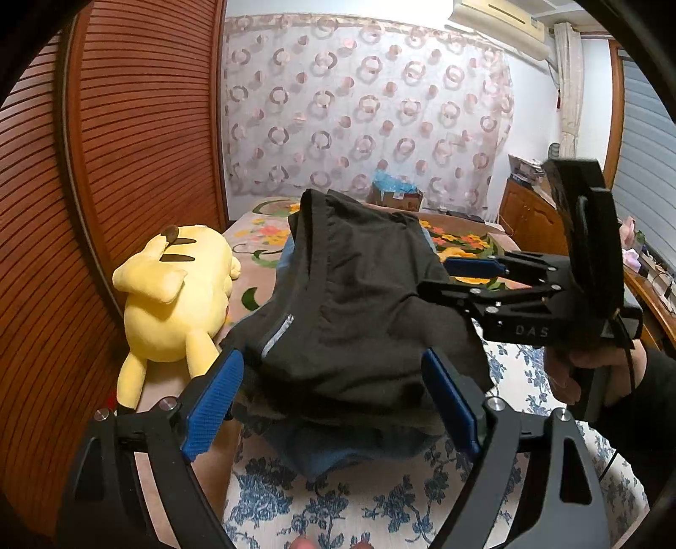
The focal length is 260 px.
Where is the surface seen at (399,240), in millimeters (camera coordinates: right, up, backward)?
(60, 39, -225)

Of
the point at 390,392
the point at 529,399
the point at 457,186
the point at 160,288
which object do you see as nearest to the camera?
the point at 390,392

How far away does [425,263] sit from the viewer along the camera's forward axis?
199mm

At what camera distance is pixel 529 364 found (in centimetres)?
26.8

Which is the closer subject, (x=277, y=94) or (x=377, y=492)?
(x=377, y=492)

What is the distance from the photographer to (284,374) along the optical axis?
0.12 meters

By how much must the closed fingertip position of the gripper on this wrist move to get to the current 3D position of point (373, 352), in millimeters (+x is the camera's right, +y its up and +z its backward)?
(22, -1, -2)

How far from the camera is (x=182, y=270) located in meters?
0.44

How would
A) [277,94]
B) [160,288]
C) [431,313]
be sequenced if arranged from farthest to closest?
[277,94]
[160,288]
[431,313]

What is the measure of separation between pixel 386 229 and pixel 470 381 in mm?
177

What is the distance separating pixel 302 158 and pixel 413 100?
3.055 feet

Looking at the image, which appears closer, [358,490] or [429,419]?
[429,419]

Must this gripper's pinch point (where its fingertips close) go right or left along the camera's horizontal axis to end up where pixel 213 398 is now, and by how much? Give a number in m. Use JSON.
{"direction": "left", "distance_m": 0.040}

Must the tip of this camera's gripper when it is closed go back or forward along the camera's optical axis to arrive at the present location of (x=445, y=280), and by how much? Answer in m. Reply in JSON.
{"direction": "forward", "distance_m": 0.052}

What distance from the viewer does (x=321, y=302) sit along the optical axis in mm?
160

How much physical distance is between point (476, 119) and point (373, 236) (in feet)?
6.62

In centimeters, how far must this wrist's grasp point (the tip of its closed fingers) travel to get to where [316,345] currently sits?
0.9

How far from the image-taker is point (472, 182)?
1.75 meters

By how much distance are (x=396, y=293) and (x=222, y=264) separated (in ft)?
1.66

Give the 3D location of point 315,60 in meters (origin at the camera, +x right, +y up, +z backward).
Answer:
(-0.112, 1.548, -1.316)

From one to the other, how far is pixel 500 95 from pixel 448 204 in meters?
1.06

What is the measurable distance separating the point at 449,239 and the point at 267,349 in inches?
46.24

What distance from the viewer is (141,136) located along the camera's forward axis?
463 millimetres

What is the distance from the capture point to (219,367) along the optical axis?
87 mm

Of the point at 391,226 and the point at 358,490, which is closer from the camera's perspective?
the point at 358,490

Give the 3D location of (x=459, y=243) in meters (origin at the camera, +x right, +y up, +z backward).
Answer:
(0.586, 0.192, -1.102)

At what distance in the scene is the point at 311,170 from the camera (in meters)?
1.82
